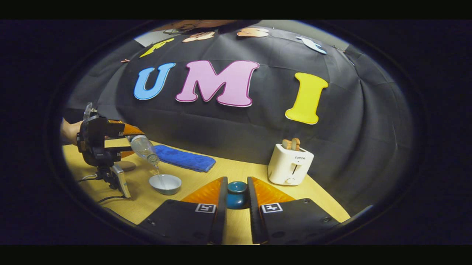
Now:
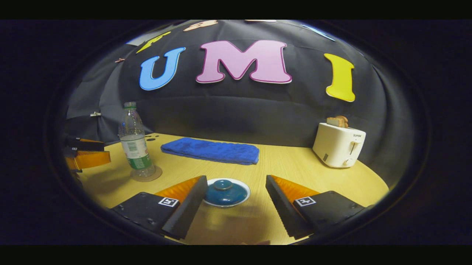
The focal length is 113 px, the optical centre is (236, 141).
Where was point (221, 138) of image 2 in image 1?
[189, 149]
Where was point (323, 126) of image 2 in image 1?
[276, 147]
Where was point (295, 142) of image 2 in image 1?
[253, 159]
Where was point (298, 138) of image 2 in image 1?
[255, 155]
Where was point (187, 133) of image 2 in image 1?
[164, 141]
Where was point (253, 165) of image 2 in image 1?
[204, 173]
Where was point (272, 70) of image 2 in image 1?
[236, 93]
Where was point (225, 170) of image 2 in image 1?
[180, 173]
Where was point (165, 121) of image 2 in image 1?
[149, 128]
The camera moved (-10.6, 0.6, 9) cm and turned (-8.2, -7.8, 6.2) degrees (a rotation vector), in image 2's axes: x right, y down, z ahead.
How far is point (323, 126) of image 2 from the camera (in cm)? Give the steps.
In image 1: (276, 147)
Lens distortion: too large to triangulate
Depth by eye ≈ 31.1 cm
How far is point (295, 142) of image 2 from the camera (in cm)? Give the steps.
In image 1: (253, 159)
Lens distortion: too large to triangulate
Depth by eye ≈ 45.4 cm
